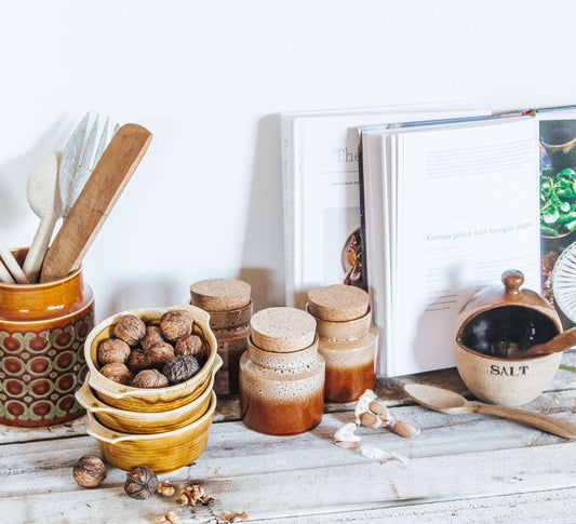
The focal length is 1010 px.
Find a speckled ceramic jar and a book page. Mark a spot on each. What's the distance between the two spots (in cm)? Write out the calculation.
Speckled ceramic jar: pixel (282, 374), depth ≈ 104.1 cm
Book page: pixel (458, 230), depth ≈ 113.2 cm
Difference across the image ≈ 24.8 cm
Depth difference = 113.2 − 104.1 = 9.1 cm
Total distance = √(difference across the image² + depth difference²) = √(24.8² + 9.1²) = 26.4 cm
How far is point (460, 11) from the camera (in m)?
1.127
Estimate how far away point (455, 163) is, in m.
1.110
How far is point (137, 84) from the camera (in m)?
1.103
